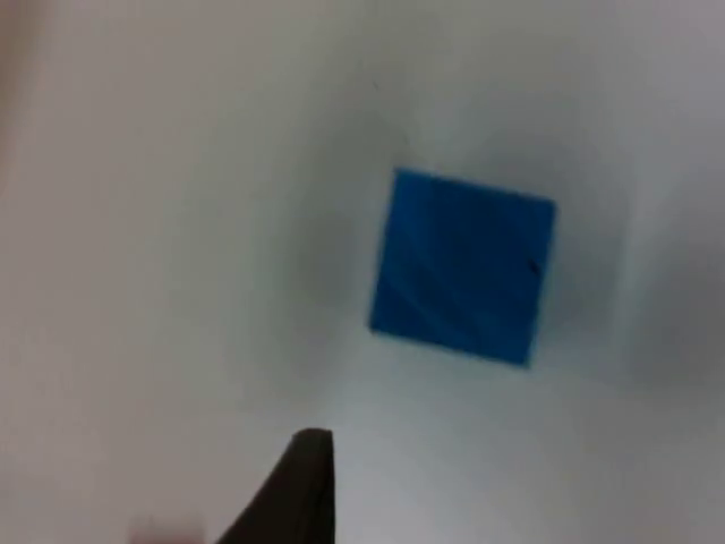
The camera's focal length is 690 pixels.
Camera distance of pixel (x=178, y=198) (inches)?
10.3in

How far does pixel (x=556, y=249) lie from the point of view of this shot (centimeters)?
25.3cm

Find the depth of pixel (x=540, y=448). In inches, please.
9.8in

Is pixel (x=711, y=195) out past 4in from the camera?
yes

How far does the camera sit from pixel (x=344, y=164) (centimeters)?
26.0cm

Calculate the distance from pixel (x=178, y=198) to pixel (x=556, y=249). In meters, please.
0.142m

